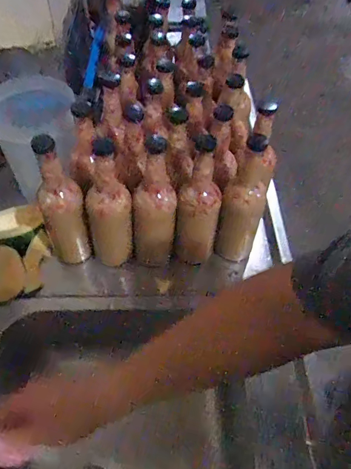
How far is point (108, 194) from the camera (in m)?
0.648
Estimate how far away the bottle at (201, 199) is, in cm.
70.4
